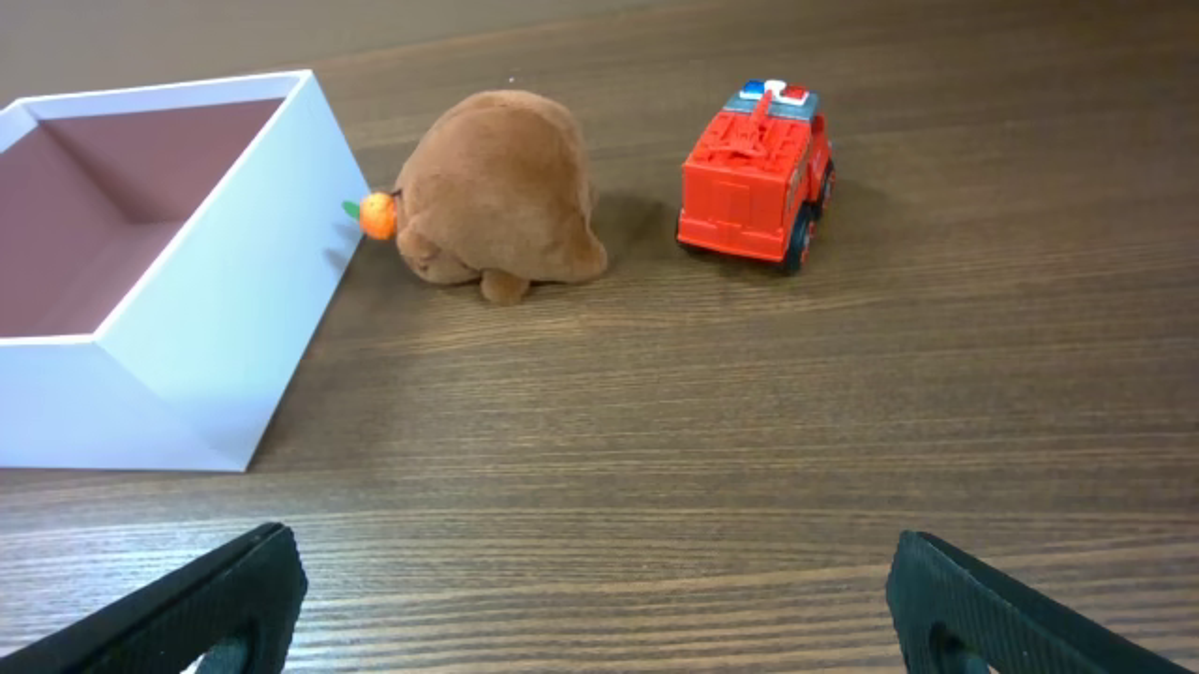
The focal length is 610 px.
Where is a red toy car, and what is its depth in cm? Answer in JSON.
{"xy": [759, 176], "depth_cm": 25.2}
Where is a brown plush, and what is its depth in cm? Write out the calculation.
Pixel: (493, 184)
Endpoints: (470, 97), (513, 302)
Span in pixels = sqrt((513 - 470)**2 + (302 - 97)**2) = 209 px
Actual span ~ 10.0 cm
Depth = focal length * actual span / span in pixels = 610 * 10.0 / 209 = 29.2 cm
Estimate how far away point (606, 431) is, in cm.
25.8
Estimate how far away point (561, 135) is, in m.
0.281
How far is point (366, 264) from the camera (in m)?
0.354
